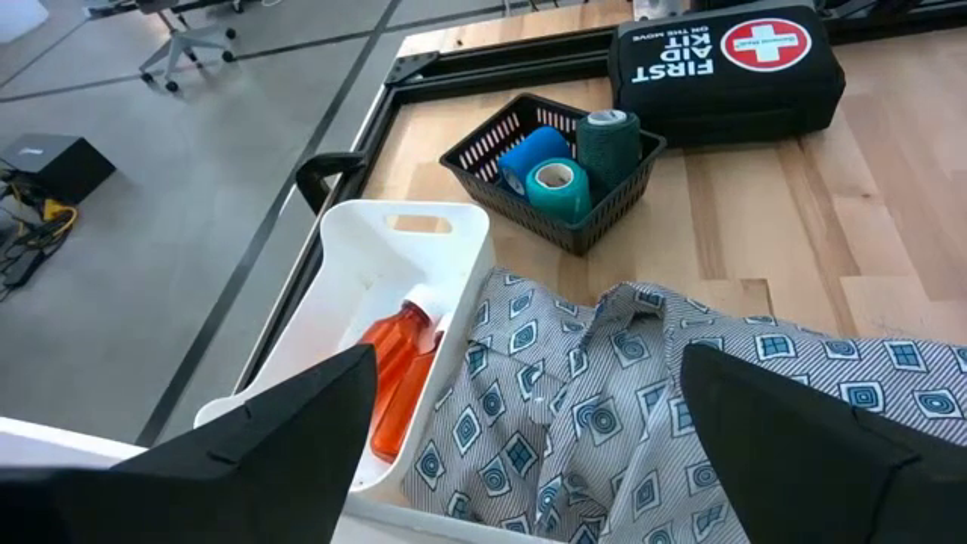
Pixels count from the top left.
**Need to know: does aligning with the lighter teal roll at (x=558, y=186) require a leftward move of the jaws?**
No

